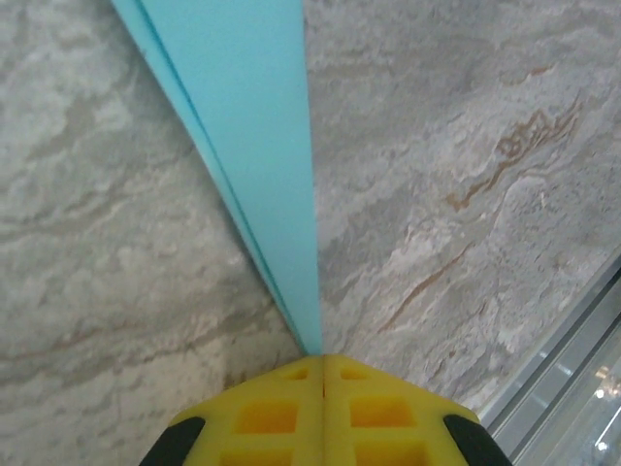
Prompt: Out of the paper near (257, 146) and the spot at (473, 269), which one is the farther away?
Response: The spot at (473, 269)

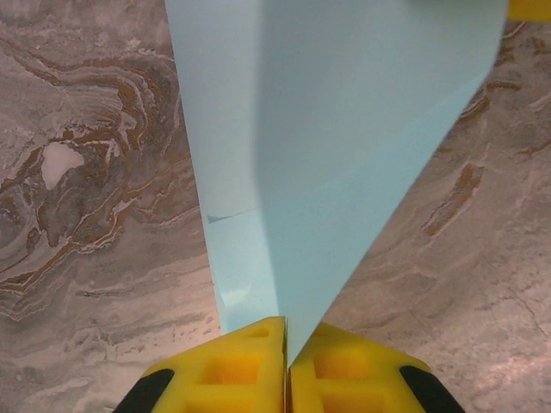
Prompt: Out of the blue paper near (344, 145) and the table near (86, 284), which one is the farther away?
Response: The table

